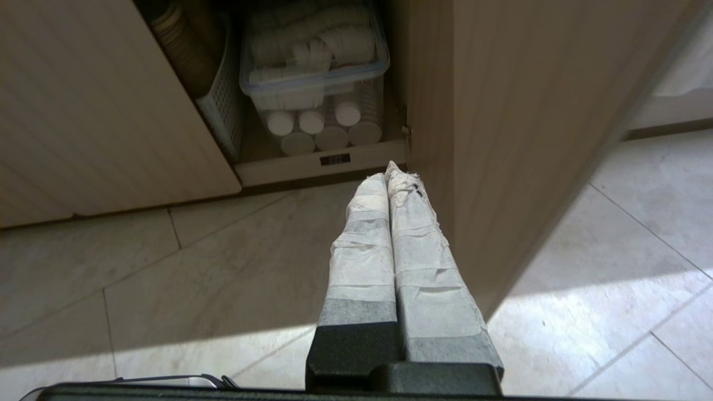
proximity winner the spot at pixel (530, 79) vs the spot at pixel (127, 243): spot at pixel (530, 79)
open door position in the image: (529, 140)
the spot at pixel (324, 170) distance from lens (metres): 0.882
